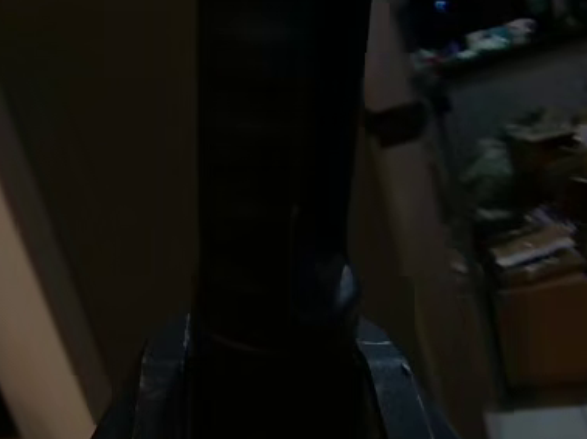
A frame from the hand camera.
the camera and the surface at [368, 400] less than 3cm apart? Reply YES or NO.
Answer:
NO
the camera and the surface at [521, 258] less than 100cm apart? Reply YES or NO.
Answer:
NO
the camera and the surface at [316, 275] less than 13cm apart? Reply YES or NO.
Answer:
YES
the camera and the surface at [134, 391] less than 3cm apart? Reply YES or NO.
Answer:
NO
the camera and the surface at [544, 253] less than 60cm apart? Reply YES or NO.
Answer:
NO
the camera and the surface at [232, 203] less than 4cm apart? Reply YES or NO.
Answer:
NO
